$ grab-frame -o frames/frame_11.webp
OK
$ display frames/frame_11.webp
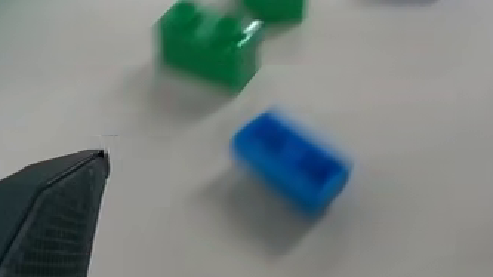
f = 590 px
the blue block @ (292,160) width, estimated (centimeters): 2.0
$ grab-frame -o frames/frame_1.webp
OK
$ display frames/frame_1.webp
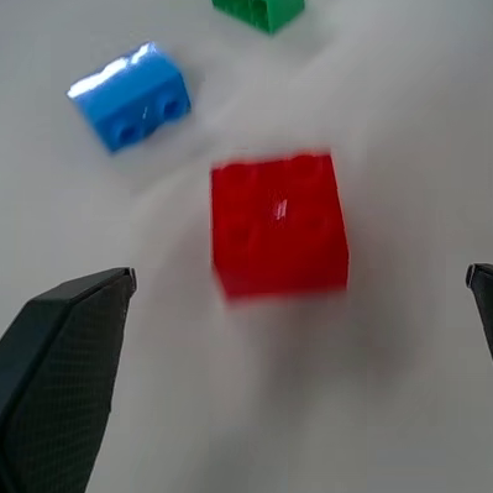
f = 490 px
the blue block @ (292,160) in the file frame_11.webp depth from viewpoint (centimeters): 17.2
